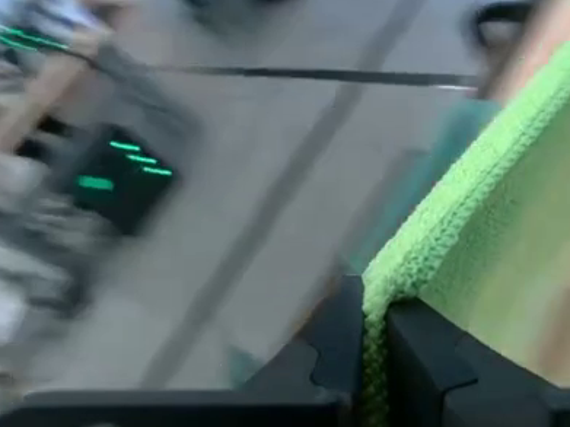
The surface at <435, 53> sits 2.20 meters from the camera.
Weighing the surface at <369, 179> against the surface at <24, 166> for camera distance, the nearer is the surface at <369, 179>.
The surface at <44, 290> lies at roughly 3.06 meters from the camera.
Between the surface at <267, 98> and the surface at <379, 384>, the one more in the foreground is the surface at <379, 384>.
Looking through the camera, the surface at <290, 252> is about 2.04 meters away.
